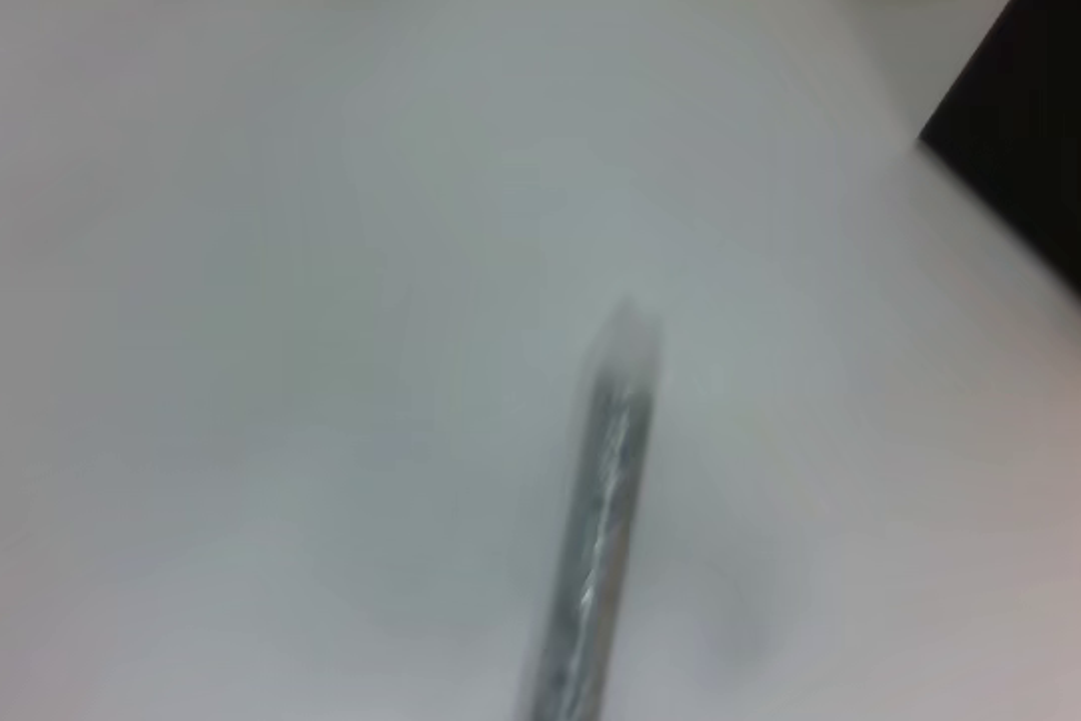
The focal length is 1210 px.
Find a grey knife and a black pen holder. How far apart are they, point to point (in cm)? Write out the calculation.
Grey knife: at (592, 582), depth ≈ 26.3 cm
Black pen holder: at (1062, 144), depth ≈ 25.2 cm
Difference in the image plane ≈ 13.3 cm
Depth difference = 26.3 - 25.2 = 1.1 cm
Distance = sqrt(difference in the image plane^2 + depth difference^2) = sqrt(13.3^2 + 1.1^2) = 13.3 cm
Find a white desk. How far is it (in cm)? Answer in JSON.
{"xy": [184, 384], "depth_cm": 28.5}
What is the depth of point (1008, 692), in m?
0.261
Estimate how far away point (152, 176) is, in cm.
30.2
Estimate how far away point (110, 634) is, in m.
0.268
